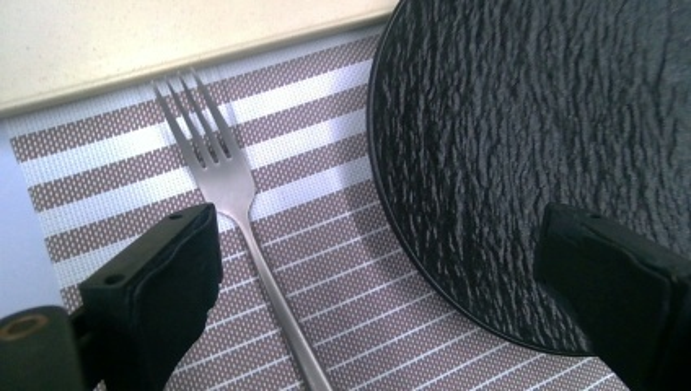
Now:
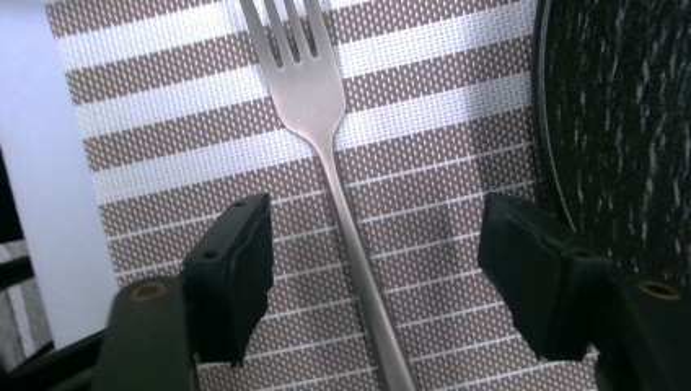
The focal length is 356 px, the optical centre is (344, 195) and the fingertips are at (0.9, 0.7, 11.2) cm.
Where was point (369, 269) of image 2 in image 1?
[286, 304]
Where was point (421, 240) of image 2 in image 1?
[322, 277]
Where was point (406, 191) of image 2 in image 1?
[306, 243]
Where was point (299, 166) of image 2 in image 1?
[225, 236]
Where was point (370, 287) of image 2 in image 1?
[288, 317]
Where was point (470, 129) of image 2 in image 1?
[344, 194]
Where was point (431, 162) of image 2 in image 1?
[321, 220]
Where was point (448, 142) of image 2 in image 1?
[331, 205]
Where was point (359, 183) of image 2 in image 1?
[271, 242]
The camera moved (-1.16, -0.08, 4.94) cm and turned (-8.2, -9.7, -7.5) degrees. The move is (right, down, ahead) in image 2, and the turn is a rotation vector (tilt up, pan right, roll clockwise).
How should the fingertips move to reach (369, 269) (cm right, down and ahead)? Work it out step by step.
Same point in image 1: (286, 304)
Lens distortion: small
With the camera's turn undone = (286, 304) rotated by (8.2, 9.7, 7.5) degrees = (338, 245)
Parallax in x = 338 - 369 = -31 px
Pixels from centre = 338 - 344 = -6 px
Depth = (focal length * move right - pixels from centre * move ahead) / parallax = (356 * (-1.16) - (-6) * 4.94) / (-31) = (-412.96 - (-29.64)) / (-31) = -383.32 / (-31) = 12.4 cm
Right of the camera = (x - centre x) * depth / focal length = (369 - 344) * 12.4 / 356 = 0.9 cm
Down from the camera = (y - centre y) * depth / focal length = (269 - 195) * 12.4 / 356 = 2.6 cm
Offset = (right, down, depth) - fingertips = (0.9, 2.6, 12.4) - (0.9, 0.7, 11.2) = (0.0, 1.9, 1.2) cm
If I closed now, would that point be between the fingertips? no
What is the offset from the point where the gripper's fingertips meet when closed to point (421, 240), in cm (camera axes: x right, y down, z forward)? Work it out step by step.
Same point in image 1: (322, 277)
Lens distortion: small
With the camera's turn undone = (322, 277) rotated by (8.2, 9.7, 7.5) degrees = (375, 225)
Parallax in x = 375 - 421 = -46 px
Pixels from centre = 375 - 344 = 31 px
Depth = (focal length * move right - pixels from centre * move ahead) / parallax = (356 * (-1.16) - 31 * 4.94) / (-46) = (-412.96 - 153.14) / (-46) = -566.1 / (-46) = 12.3 cm
Right of the camera = (x - centre x) * depth / focal length = (421 - 344) * 12.3 / 356 = 2.7 cm
Down from the camera = (y - centre y) * depth / focal length = (240 - 195) * 12.3 / 356 = 1.6 cm
Offset = (right, down, depth) - fingertips = (2.7, 1.6, 12.3) - (0.9, 0.7, 11.2) = (1.8, 0.9, 1.1) cm
If I closed now, would that point be between the fingertips? maybe
